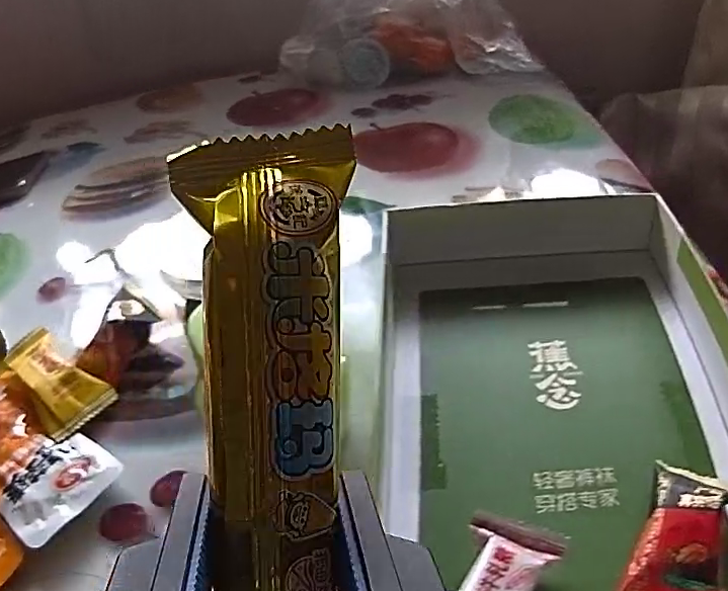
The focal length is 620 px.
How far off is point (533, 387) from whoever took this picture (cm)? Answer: 25.9 centimeters
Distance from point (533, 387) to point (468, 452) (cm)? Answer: 4.4 centimeters
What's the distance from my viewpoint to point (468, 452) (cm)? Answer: 23.8 centimeters
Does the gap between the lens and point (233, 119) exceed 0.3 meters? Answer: yep
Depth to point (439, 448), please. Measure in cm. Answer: 24.1 centimeters
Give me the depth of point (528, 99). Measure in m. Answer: 0.489 meters
